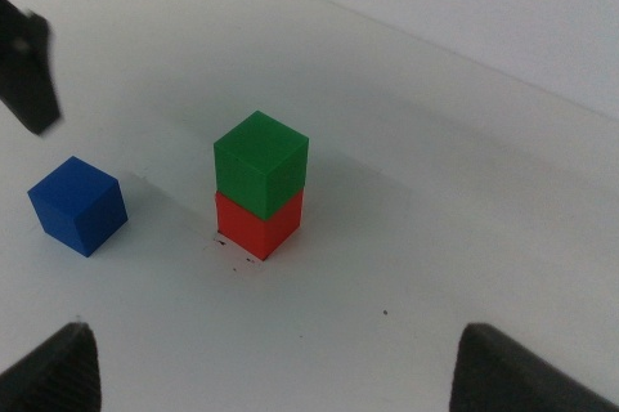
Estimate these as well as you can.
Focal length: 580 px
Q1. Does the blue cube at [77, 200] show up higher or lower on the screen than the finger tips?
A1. Higher

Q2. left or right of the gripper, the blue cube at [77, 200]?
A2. left

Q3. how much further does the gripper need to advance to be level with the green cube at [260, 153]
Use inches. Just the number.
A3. 11.7

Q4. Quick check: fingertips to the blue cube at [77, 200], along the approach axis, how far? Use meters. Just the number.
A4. 0.323

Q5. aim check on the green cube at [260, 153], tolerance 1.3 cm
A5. No

